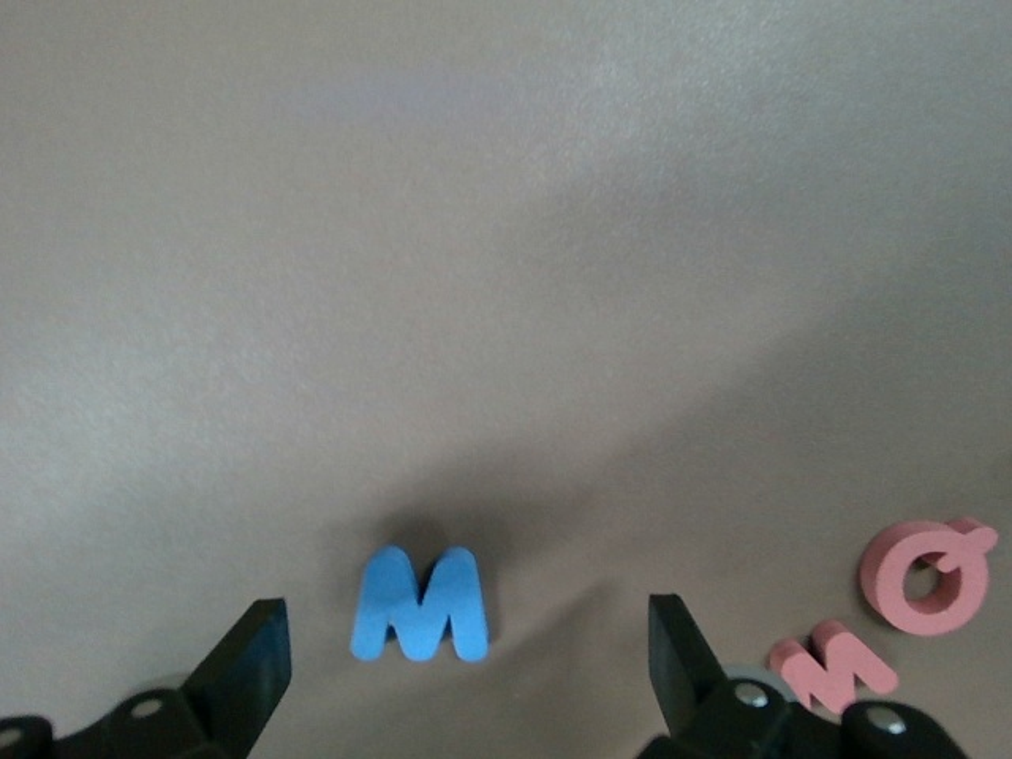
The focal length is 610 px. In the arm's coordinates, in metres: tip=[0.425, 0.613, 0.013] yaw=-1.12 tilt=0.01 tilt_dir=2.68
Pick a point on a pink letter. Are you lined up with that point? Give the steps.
Pink letter: at (954, 546)
Going straight down, the gripper lands at: (471, 592)
Offset right in the image ≈ 0.137 m
Offset up in the image ≈ 0.010 m
Image right, in the arm's axes = (cos(yaw), sin(yaw)) = (cos(-1.12), sin(-1.12)) = (0.436, -0.900)
Image up, in the arm's axes = (-sin(yaw), cos(yaw)) = (0.900, 0.436)
Move = offset right × image right + offset up × image up = 0.137 × (0.436, -0.900) + 0.010 × (0.900, 0.436) = (0.069, -0.119) m
Goal = tip + move = (0.425, 0.613) + (0.069, -0.119) = (0.494, 0.494) m
Distance to move = √(0.069² + (-0.119)²) = 0.138 m
Lined up (within 0.02 m)? 0.138 ≥ 0.02, so no
